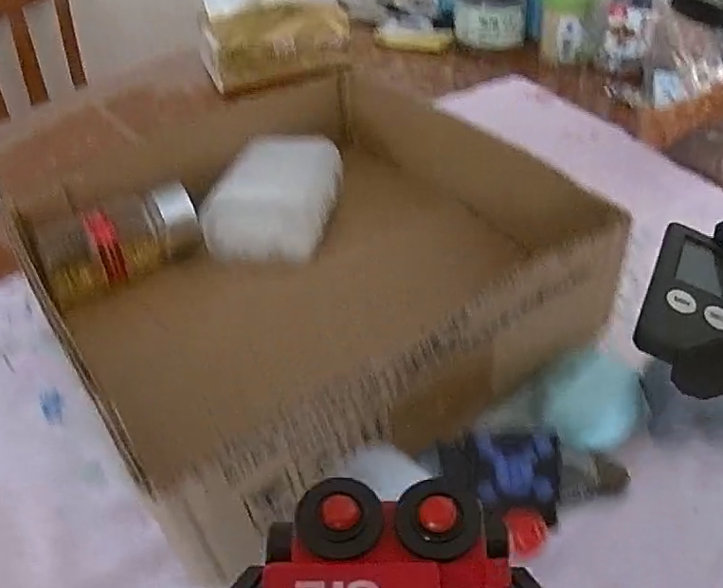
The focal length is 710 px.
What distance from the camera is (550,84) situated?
2.076 feet

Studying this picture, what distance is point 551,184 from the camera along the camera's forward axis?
1.181 ft

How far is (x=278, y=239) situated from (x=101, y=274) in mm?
102

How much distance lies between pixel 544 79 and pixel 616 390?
416mm

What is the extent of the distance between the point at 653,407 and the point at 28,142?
0.572 metres

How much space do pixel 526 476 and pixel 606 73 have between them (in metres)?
0.527

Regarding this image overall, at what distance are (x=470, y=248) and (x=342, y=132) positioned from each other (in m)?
0.155

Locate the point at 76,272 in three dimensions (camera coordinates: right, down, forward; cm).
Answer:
(-16.0, -1.6, 37.6)

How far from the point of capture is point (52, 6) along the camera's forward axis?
1139 millimetres

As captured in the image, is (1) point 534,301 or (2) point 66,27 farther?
(2) point 66,27

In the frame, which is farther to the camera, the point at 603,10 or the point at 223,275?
the point at 603,10

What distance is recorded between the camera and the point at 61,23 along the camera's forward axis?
115.1 centimetres

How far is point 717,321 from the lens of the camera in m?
0.211

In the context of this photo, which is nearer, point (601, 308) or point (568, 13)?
point (601, 308)

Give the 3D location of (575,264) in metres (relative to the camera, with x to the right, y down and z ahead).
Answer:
(0.095, -0.015, 0.305)

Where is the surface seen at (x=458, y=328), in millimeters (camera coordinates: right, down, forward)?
(38, 13, 274)

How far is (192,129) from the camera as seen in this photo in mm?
431

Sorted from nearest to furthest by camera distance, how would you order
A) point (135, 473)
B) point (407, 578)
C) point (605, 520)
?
point (407, 578)
point (135, 473)
point (605, 520)

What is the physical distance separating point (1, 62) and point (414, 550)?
1.296m

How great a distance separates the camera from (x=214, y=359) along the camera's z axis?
13.83 inches

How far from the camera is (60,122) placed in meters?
0.627

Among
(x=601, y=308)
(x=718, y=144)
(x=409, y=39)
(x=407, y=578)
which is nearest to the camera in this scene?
(x=407, y=578)

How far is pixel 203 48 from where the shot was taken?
652 millimetres
